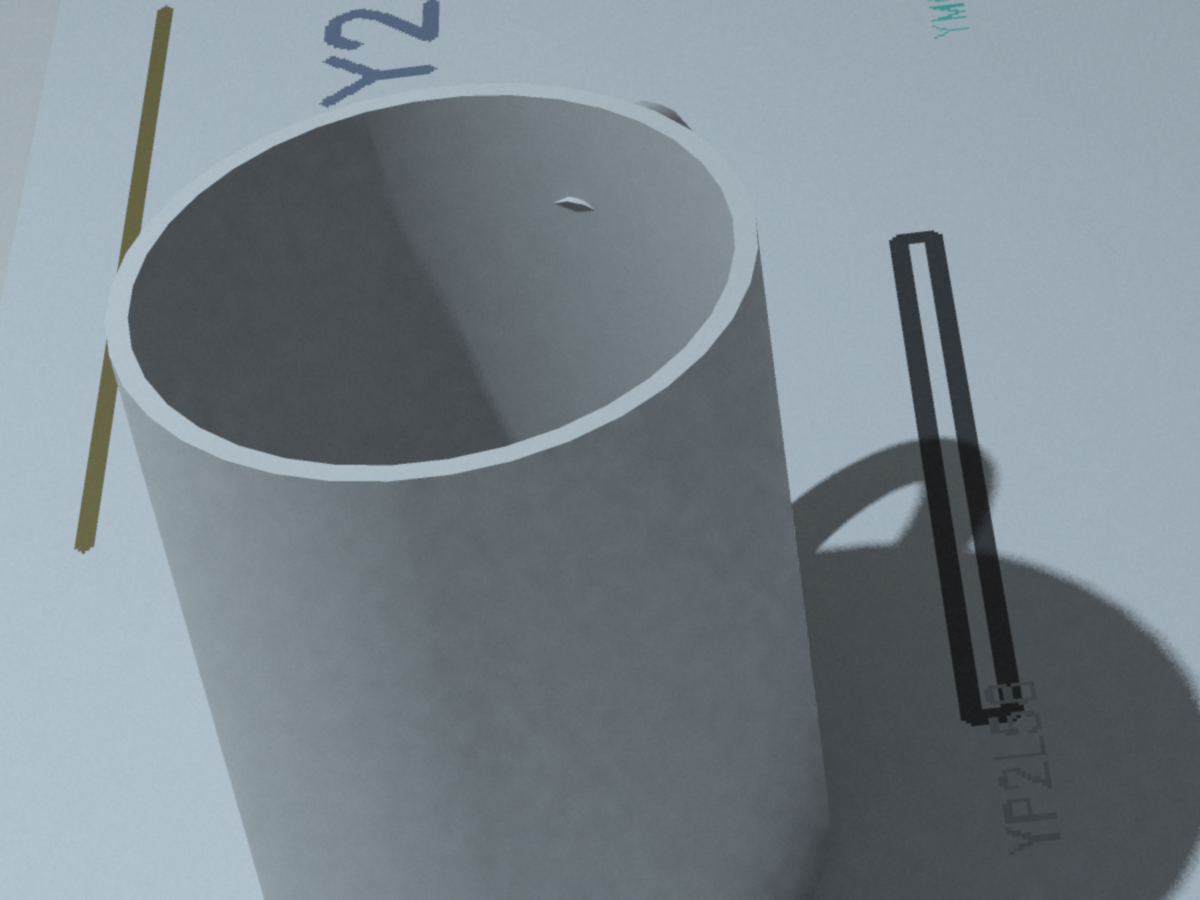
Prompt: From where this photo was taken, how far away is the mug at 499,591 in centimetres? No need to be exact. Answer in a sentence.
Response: The mug at 499,591 is at a depth of 42 centimeters.

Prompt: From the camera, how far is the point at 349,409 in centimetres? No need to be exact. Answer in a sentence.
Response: The scene depth at the point at 349,409 is 50 centimeters.

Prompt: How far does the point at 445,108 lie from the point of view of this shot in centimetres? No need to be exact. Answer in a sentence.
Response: The camera sees the point at 445,108 at a depth of 47 centimeters.

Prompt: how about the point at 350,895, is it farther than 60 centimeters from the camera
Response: no

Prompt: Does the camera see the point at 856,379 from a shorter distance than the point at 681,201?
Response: no

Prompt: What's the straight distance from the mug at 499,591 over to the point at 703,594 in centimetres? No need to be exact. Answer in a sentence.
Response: A string stretched from the mug at 499,591 to the point at 703,594 would measure 3 centimeters.

